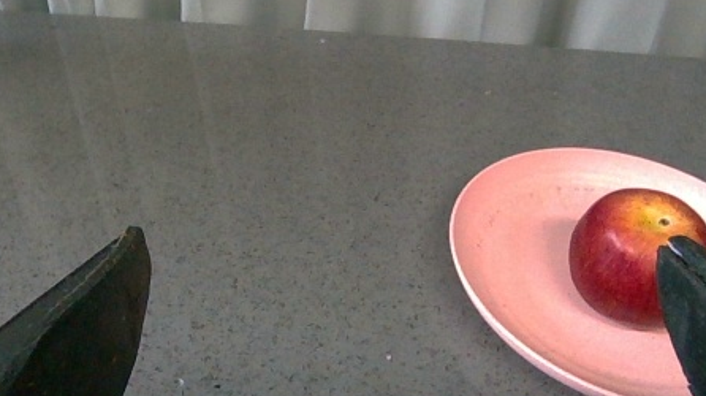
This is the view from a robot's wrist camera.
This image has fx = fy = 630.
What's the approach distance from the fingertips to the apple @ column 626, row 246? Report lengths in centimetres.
~19.5 centimetres
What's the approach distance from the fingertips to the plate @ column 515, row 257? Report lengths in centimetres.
~24.7 centimetres
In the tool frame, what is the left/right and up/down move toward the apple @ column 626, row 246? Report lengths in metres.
right by 0.154 metres and down by 0.170 metres
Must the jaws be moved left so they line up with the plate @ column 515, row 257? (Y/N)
N
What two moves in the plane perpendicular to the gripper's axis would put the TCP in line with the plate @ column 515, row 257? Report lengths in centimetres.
right by 11.1 centimetres and down by 22.4 centimetres
